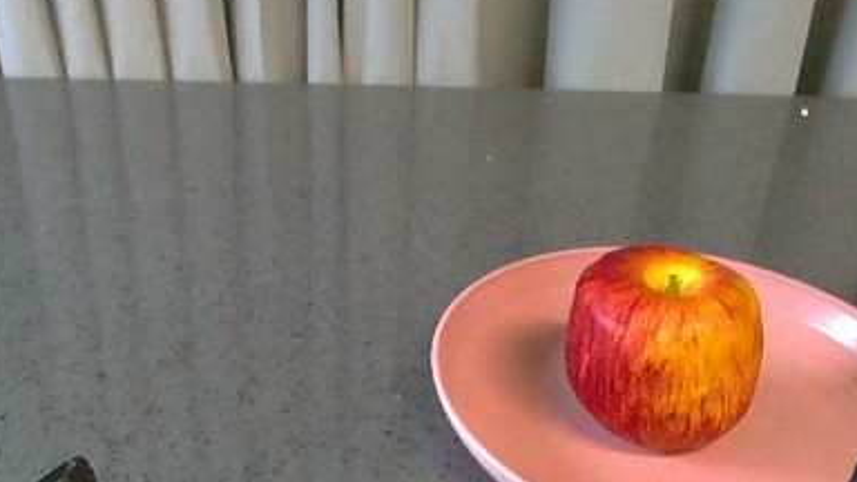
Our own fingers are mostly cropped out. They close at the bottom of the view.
How far do the arm's fingertips sit from the apple? -> approx. 21.2 cm
